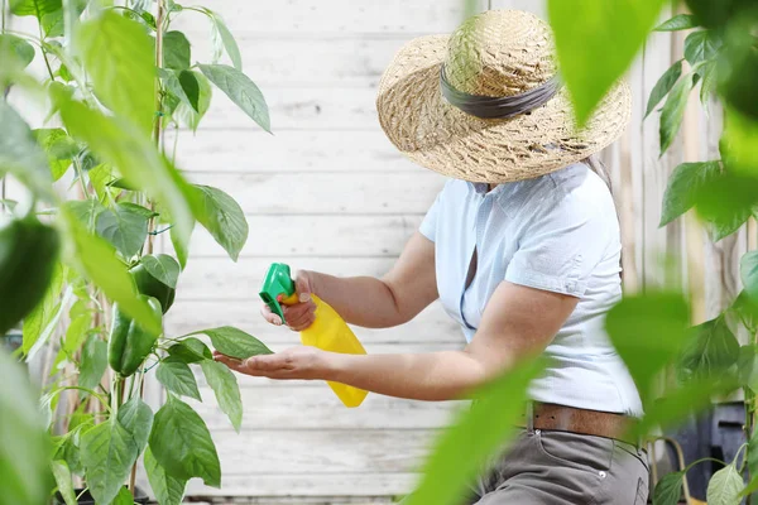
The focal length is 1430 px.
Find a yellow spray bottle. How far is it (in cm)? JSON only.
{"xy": [320, 327], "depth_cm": 219.3}
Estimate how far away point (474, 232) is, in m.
2.21
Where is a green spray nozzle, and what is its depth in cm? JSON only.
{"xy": [277, 287], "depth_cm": 209.8}
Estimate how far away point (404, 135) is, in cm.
220.3
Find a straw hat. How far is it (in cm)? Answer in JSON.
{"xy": [493, 81], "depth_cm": 190.9}
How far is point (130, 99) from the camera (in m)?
0.86
